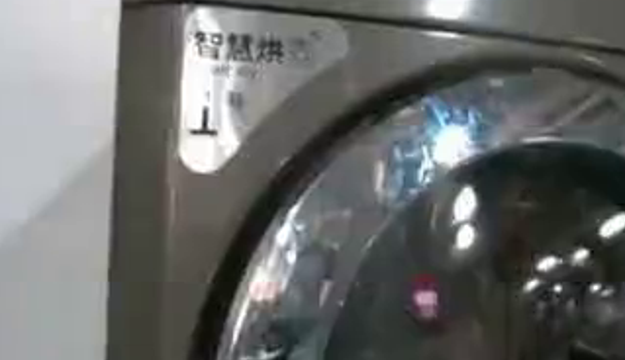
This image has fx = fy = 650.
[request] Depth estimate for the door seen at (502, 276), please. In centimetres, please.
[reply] 55.2 centimetres.
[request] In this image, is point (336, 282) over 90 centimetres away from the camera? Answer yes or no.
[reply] No.
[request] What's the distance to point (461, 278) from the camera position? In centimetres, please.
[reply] 54.4 centimetres.
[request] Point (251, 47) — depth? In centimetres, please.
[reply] 48.7 centimetres.
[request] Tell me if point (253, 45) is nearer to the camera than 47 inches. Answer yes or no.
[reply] Yes.
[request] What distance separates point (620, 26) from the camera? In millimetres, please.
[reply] 549 millimetres.
